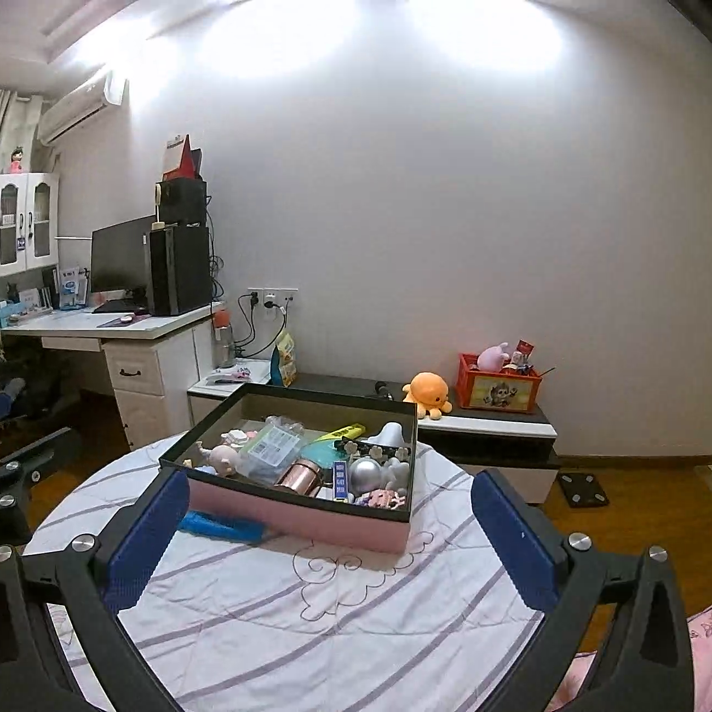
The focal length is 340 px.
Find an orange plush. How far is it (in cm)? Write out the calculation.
Position in the image: (426, 389)
Opposite edges: (412, 377), (444, 415)
Apparent span = √((444 - 412)² + (415 - 377)²) = 50 px
Actual span ≈ 18.8 cm
Distance = focal length · actual span / apparent span = 340 · 18.8 / 50 = 127.8 cm
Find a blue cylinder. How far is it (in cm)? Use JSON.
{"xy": [220, 526], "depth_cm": 31.1}
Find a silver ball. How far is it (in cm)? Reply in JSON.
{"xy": [366, 471], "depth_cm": 35.9}
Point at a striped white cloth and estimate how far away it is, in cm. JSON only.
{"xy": [324, 603], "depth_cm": 24.4}
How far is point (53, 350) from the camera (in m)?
1.676
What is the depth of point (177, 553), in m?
0.281
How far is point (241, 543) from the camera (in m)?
0.306
